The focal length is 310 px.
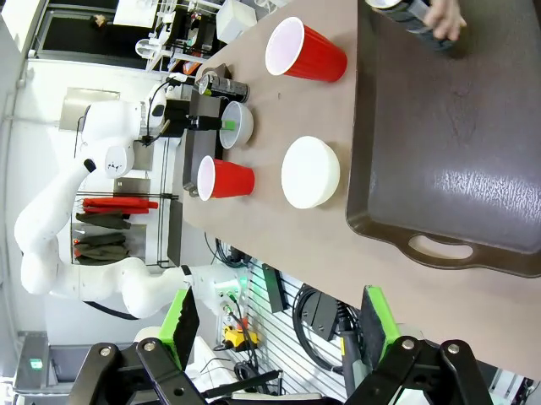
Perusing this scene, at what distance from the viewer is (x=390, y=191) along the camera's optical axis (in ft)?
1.264

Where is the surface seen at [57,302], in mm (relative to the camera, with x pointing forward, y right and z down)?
(2804, -2460, 1075)

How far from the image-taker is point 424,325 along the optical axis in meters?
0.329

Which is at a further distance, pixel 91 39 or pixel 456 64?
pixel 91 39

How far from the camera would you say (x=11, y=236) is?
2.567 m

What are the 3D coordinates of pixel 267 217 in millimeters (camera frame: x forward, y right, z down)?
(634, -7, 17)

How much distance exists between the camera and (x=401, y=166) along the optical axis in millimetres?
370

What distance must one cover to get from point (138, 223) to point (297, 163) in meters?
3.669

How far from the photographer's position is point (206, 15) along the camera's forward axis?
2.643 meters

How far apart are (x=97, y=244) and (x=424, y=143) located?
3857 mm

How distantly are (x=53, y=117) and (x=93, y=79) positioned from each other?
60.3 cm

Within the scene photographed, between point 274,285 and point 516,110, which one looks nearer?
point 516,110

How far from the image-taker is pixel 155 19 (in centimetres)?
255.7

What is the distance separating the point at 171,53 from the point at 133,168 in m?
1.664

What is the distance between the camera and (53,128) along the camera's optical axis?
8.653ft

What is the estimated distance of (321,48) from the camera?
1.336 feet

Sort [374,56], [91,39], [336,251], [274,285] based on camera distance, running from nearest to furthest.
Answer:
[374,56], [336,251], [274,285], [91,39]

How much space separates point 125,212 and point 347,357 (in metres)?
3.512

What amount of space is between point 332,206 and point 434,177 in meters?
0.182

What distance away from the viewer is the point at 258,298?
0.929 m

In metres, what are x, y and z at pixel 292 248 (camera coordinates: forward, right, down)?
(0.562, 0.040, 0.073)

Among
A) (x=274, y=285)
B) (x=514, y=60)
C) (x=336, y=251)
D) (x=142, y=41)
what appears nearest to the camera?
(x=514, y=60)
